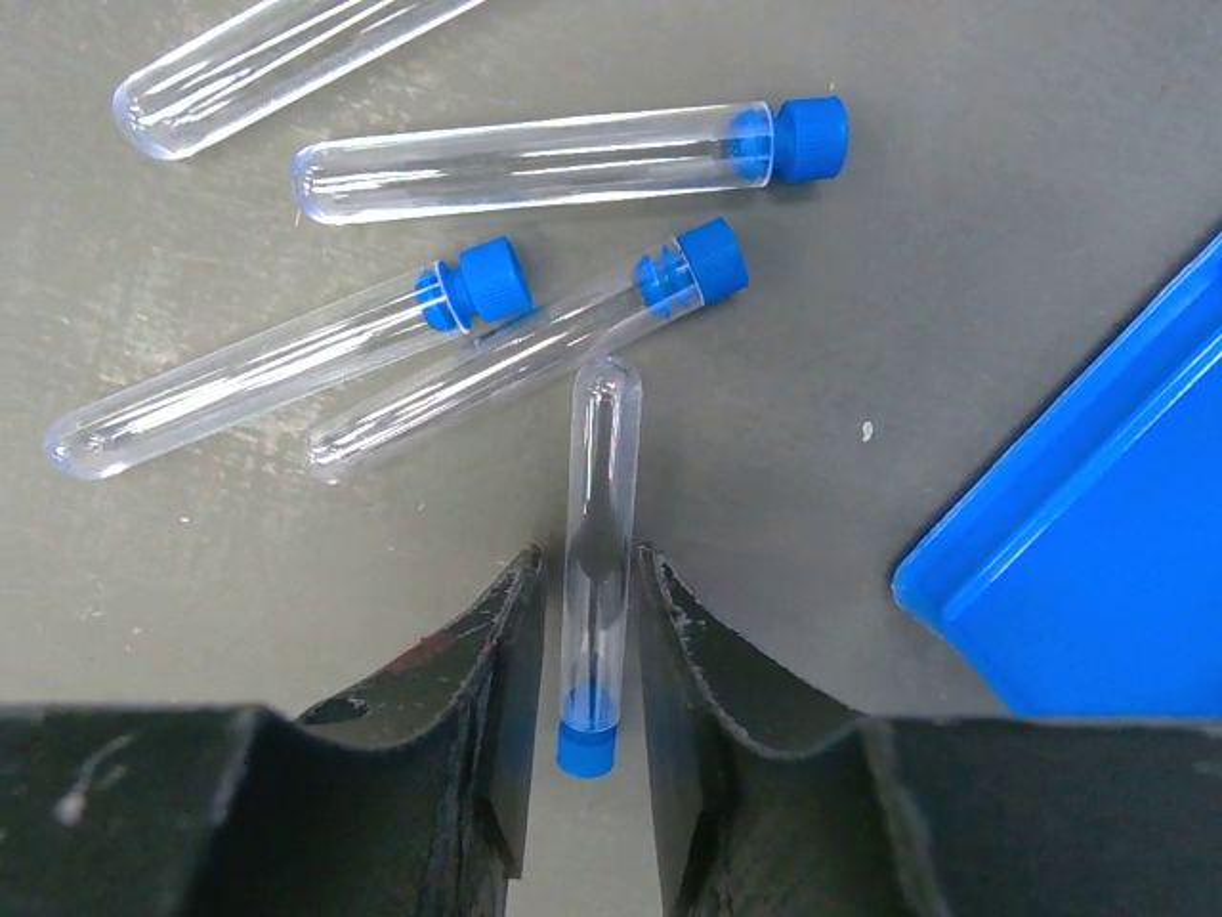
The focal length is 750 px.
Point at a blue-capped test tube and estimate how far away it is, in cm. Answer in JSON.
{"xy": [694, 268], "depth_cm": 12.4}
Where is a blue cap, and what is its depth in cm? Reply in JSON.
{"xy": [812, 125], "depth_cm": 11.6}
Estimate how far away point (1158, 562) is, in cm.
11.2
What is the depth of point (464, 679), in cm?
8.3
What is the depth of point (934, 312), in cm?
13.9
